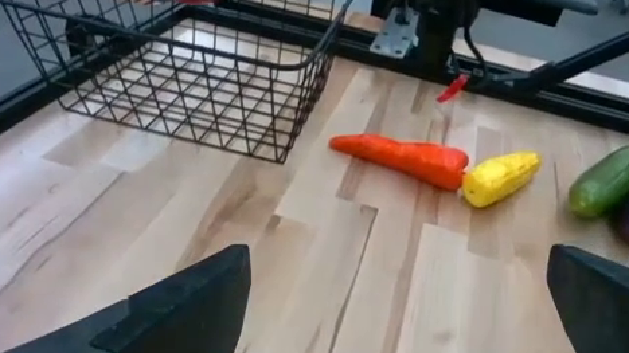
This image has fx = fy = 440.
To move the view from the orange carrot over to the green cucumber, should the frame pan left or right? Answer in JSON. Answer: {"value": "right"}
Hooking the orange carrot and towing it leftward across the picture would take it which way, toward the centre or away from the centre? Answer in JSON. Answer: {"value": "toward the centre"}
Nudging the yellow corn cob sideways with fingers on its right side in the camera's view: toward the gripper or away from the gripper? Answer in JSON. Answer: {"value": "toward the gripper"}
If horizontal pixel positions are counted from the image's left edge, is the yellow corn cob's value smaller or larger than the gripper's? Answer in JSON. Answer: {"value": "larger"}
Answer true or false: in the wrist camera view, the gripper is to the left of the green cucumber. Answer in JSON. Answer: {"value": "true"}
